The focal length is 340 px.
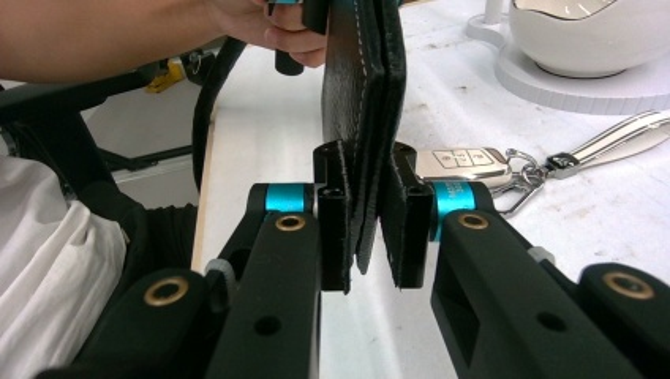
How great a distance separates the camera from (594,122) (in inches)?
10.58

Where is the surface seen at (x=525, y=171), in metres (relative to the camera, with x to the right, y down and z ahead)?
(0.128, -0.012, 0.230)

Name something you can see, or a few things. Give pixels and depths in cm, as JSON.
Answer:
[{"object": "car key fob", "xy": [462, 166], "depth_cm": 23.3}]

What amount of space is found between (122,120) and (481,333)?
2286 millimetres

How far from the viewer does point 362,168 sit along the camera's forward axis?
3.72 inches

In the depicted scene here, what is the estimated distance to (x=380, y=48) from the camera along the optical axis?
8.1 centimetres

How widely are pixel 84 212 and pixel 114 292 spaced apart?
7.8 cm

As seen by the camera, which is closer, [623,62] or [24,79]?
[623,62]

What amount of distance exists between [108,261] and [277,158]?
0.164m

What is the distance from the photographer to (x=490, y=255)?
0.065 m

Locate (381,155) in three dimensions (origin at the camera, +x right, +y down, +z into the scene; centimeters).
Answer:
(1.3, -0.9, 9.2)

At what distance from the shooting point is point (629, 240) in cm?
18.9

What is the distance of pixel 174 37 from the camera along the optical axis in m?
0.323

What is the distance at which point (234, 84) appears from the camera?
17.86 inches

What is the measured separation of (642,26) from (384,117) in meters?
0.279

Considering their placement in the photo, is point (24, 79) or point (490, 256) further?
point (24, 79)

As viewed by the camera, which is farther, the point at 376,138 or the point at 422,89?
the point at 422,89

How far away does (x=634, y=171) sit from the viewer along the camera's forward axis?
22.5 cm
